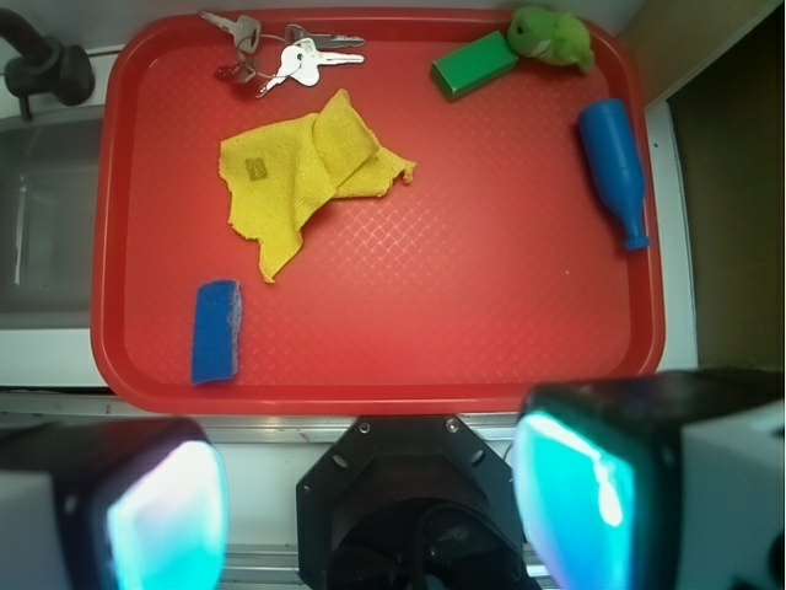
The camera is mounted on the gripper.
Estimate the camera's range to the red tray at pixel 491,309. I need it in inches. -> The camera is separated from the red tray at pixel 491,309 by 12.3 in.
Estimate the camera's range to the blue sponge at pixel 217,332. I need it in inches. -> The camera is separated from the blue sponge at pixel 217,332 by 11.6 in.
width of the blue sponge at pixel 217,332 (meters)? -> Measured across, the blue sponge at pixel 217,332 comes to 0.033 m.
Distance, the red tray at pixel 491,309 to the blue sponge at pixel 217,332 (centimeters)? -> A string stretched from the red tray at pixel 491,309 to the blue sponge at pixel 217,332 would measure 20.6 cm.
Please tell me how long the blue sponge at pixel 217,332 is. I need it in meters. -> The longest side of the blue sponge at pixel 217,332 is approximately 0.074 m.
